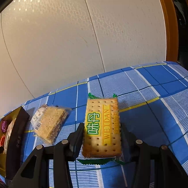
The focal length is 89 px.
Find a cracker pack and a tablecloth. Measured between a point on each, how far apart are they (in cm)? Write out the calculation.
Cracker pack: pixel (102, 128), depth ≈ 10.7 cm
Tablecloth: pixel (168, 115), depth ≈ 15.0 cm
Difference across the image ≈ 14.3 cm
Depth difference = 15.0 - 10.7 = 4.3 cm
Straight-line distance = √(difference across the image² + depth difference²) = √(14.3² + 4.3²) = 14.9 cm
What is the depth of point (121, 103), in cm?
20.7
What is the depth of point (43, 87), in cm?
35.6
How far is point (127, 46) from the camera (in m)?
0.310
